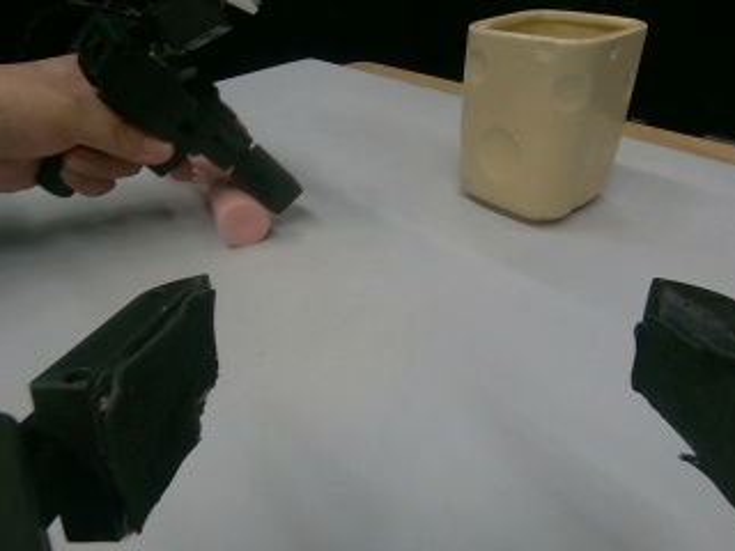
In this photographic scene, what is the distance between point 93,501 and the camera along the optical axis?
6.6cm

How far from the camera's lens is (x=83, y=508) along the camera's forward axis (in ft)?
0.22

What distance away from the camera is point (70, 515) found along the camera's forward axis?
0.07 m

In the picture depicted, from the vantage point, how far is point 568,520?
16.4 cm

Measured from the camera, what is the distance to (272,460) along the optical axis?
0.619ft

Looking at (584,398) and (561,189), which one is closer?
(584,398)

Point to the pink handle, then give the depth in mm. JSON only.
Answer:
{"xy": [237, 219], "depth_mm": 303}

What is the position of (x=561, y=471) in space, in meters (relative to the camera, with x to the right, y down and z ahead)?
(0.070, 0.071, 0.178)

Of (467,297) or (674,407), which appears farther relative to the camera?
(467,297)

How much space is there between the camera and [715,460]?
0.07m

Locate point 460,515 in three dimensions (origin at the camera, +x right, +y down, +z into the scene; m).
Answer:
(0.031, 0.081, 0.167)

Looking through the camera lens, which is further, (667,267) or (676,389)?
(667,267)

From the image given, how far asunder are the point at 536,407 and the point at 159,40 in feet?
0.85

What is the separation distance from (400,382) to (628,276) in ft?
0.47

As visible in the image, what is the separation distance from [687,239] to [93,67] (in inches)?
13.49

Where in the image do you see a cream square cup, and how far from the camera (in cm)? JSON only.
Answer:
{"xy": [547, 109], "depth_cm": 26.8}

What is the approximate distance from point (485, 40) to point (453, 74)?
135.9cm

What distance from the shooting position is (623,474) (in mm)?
176

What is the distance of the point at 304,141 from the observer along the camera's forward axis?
450 millimetres
